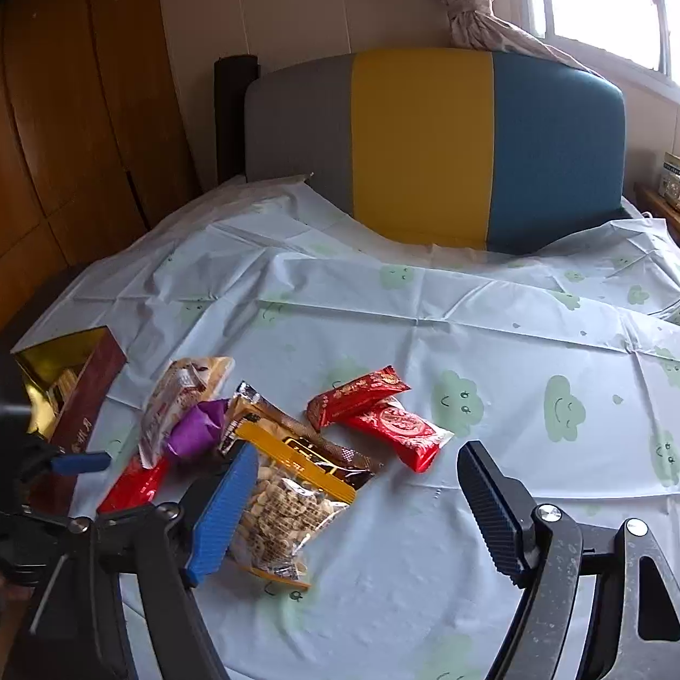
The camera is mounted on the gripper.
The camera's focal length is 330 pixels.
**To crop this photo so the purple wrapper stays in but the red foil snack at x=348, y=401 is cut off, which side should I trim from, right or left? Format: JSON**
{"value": "right"}

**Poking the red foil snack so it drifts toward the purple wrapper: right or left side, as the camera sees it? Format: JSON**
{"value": "right"}

